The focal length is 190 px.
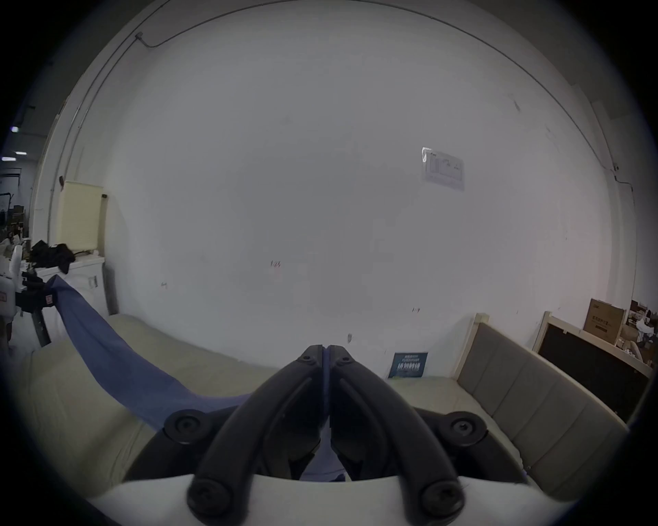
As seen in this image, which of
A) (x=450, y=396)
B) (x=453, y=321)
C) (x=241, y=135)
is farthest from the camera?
(x=453, y=321)

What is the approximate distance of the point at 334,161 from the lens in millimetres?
706

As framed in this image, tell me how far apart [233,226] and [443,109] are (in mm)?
1160

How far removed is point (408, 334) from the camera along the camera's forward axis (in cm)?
78.7

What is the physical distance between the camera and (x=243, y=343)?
79.8 centimetres

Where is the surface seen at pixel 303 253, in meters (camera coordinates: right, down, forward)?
(-0.100, -0.039, 0.751)

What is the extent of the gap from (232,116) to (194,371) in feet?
3.763

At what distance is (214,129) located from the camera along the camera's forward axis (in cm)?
68.5

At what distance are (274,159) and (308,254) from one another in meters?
0.418

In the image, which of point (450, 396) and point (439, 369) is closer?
point (450, 396)

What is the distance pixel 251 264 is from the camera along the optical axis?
0.760 metres

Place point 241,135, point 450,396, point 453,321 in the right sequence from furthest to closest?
point 453,321 → point 241,135 → point 450,396

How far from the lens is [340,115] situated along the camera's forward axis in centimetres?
67.9

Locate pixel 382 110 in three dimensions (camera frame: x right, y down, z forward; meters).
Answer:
(0.237, -0.685, 0.672)

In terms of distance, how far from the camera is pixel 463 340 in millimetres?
786

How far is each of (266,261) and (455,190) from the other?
0.875 m

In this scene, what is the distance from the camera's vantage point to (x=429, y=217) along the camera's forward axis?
728 millimetres

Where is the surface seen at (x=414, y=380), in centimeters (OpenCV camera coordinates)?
(39.6, 54.5, 74.4)

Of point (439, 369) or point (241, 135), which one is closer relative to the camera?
point (241, 135)

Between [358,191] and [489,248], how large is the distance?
2.280 ft

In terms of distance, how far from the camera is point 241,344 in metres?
0.799

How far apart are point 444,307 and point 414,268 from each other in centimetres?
24.9
